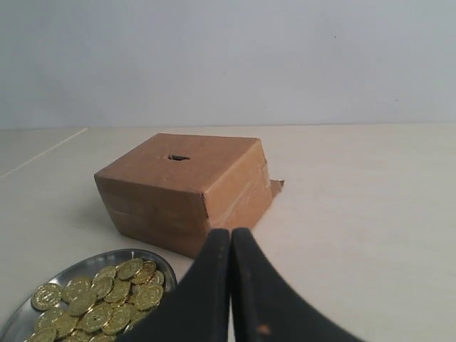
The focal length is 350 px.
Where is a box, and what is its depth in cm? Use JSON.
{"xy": [179, 187], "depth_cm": 39.7}
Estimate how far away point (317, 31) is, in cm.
63.8
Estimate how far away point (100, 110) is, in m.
1.03
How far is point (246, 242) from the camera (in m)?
0.10
